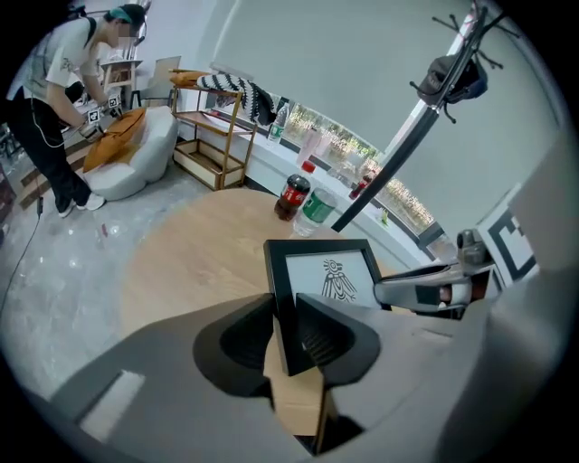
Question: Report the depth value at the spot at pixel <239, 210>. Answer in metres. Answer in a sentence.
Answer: Relative to the camera, the spot at pixel <239, 210> sits at a depth of 0.336 m.

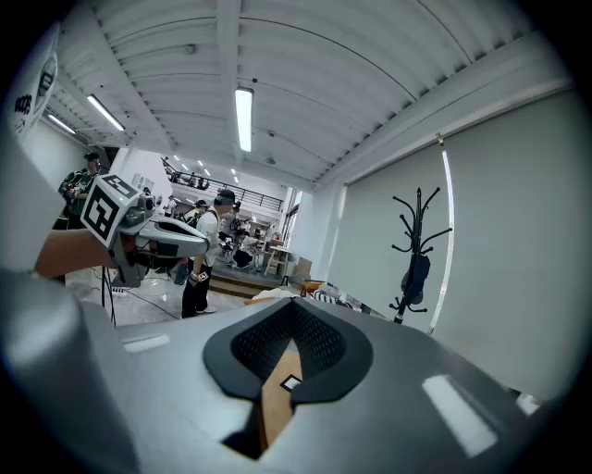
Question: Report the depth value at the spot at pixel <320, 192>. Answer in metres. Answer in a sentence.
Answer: Relative to the camera, the spot at pixel <320, 192> sits at a depth of 3.225 m.

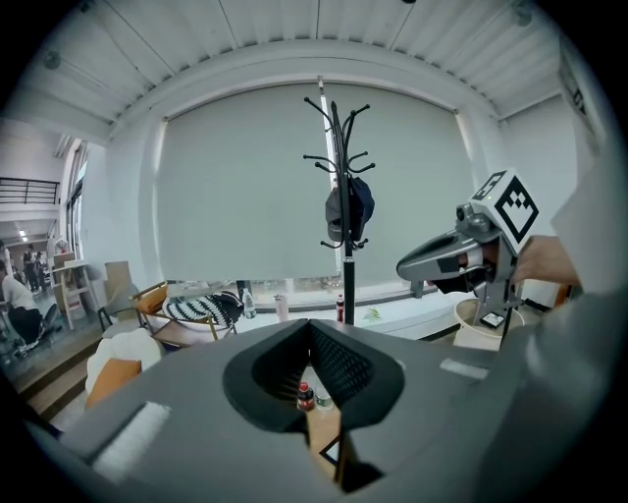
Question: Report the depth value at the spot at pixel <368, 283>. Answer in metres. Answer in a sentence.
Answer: Relative to the camera, the spot at pixel <368, 283> sits at a depth of 1.371 m.

